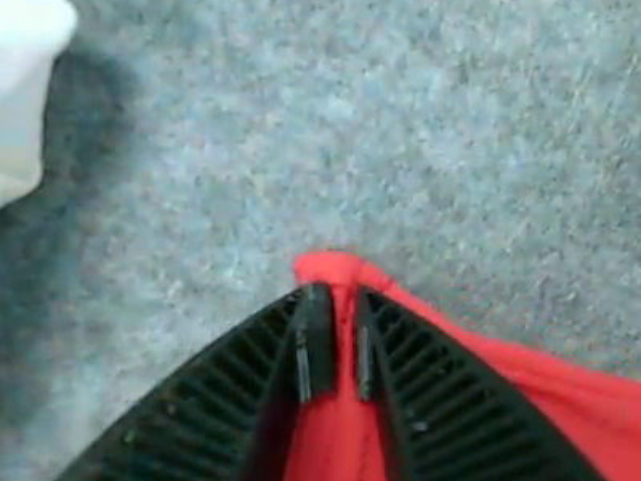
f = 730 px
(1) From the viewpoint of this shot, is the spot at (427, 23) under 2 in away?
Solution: nope
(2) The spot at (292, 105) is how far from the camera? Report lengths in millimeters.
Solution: roughly 126 mm
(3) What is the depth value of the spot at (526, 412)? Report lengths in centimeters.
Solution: roughly 9.6 cm
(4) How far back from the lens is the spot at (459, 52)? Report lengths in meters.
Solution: roughly 0.126 m
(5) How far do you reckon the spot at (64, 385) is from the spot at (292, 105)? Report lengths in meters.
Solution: roughly 0.063 m
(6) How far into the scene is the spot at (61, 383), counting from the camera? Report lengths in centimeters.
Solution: roughly 13.4 cm
